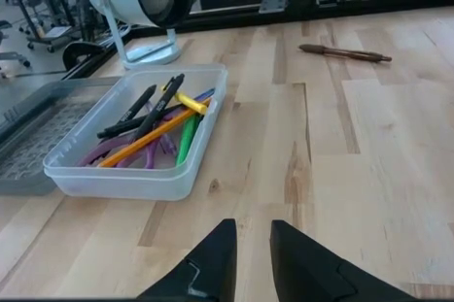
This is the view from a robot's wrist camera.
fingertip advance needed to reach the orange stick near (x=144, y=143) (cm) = 19.6
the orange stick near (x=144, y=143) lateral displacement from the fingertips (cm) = left: 8.7
